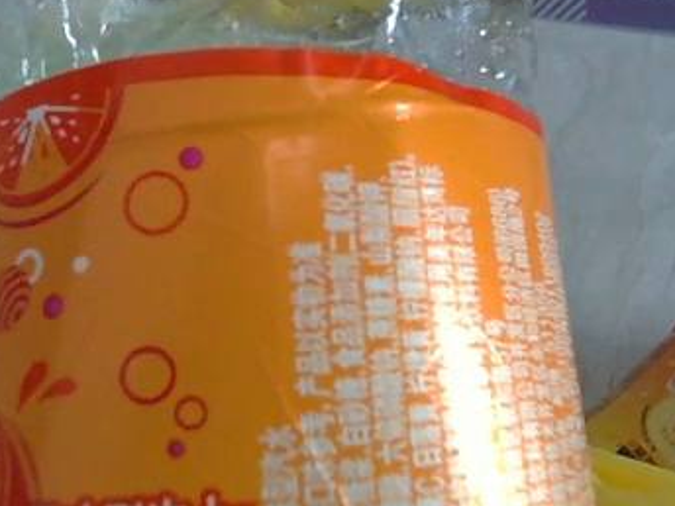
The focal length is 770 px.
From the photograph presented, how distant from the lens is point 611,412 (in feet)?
1.070

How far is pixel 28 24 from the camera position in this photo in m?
0.063

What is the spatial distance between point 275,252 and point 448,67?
0.023 metres

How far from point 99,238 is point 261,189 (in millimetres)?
12

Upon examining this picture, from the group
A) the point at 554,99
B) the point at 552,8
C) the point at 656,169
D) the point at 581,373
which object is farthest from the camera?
the point at 552,8

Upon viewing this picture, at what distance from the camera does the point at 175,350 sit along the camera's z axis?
0.174ft

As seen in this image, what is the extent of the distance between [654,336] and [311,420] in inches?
15.72

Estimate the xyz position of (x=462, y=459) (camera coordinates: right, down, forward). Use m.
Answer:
(0.009, 0.014, 0.055)

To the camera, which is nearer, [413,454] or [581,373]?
[413,454]

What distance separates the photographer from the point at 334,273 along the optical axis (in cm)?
5.5

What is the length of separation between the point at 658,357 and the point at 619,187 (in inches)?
7.13

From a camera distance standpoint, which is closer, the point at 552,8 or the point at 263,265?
the point at 263,265

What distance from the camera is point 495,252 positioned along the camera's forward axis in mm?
62

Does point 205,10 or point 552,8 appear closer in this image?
point 205,10

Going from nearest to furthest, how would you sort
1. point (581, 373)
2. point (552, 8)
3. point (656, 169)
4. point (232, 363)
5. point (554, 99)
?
point (232, 363) → point (581, 373) → point (656, 169) → point (554, 99) → point (552, 8)

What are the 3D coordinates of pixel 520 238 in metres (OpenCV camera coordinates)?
(0.015, -0.001, 0.065)

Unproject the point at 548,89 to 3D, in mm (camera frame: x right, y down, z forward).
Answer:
(159, -124, 577)

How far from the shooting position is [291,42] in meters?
0.059

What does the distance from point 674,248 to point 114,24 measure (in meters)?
0.441

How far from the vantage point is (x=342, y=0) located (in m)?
0.061

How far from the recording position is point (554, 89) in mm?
576

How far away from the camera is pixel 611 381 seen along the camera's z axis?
40.1cm
